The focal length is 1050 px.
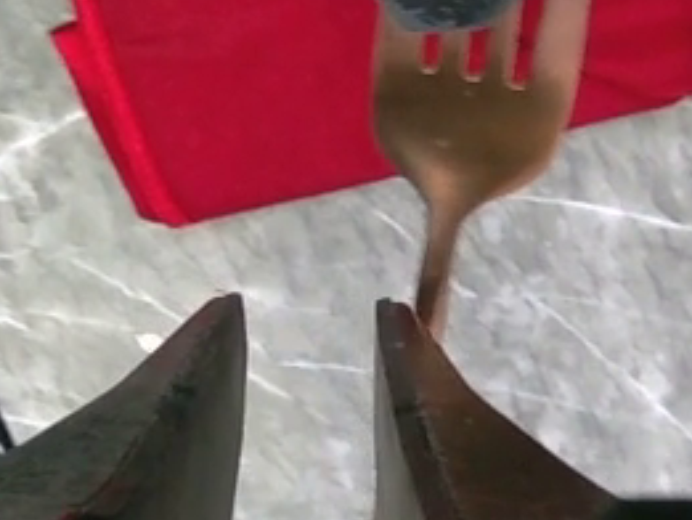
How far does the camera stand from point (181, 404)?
104mm

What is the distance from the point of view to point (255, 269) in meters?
0.37

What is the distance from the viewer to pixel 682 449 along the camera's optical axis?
375 millimetres

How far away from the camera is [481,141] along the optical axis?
141 mm

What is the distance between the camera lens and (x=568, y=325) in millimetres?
360

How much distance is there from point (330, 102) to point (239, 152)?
33 mm

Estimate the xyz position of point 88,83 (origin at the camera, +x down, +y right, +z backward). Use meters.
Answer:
(-0.054, -0.079, -0.318)

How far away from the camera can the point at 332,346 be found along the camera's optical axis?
0.38m

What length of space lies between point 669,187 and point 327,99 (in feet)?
0.37

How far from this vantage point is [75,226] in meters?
0.37

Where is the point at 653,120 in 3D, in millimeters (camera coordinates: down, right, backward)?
(-44, 96, -325)

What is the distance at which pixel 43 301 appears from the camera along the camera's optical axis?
1.278 feet

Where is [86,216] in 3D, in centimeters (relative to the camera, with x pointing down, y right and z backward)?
(-1.6, -9.3, -37.1)

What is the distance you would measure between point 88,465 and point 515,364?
294 millimetres

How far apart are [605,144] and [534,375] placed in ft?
0.29

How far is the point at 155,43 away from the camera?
0.31 meters

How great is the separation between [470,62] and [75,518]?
8.5 cm

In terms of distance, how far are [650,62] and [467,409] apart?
225mm
